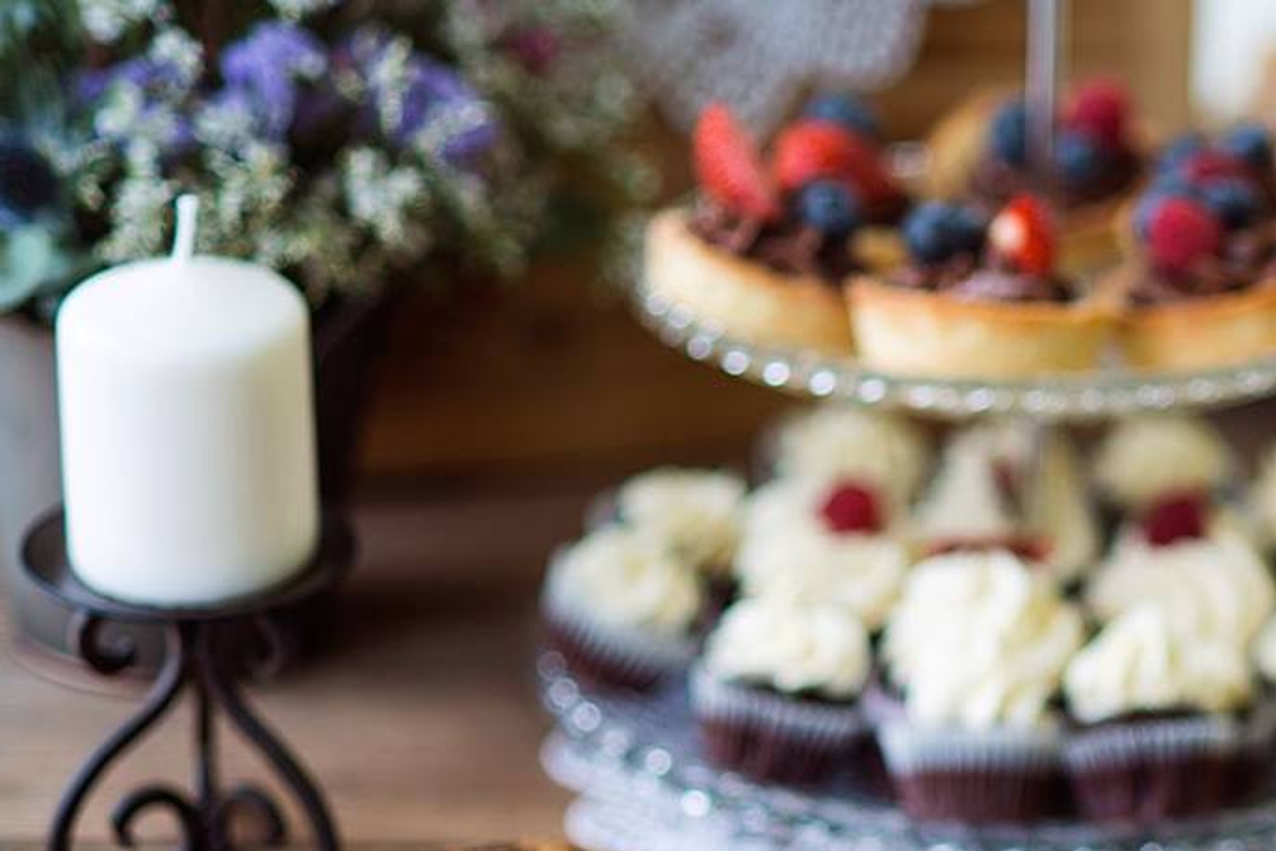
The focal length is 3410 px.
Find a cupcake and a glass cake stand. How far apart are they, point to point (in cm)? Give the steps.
Cupcake: pixel (976, 690), depth ≈ 100.6 cm
Glass cake stand: pixel (1057, 846), depth ≈ 101.9 cm
Difference in the image plane ≈ 5.3 cm
Depth difference = 101.9 − 100.6 = 1.3 cm
Distance = √(difference in the image plane² + depth difference²) = √(5.3² + 1.3²) = 5.5 cm
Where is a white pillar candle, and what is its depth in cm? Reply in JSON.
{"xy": [186, 428], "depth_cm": 89.5}
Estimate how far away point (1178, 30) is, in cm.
138.1
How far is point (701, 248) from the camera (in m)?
1.070
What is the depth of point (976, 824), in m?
1.023
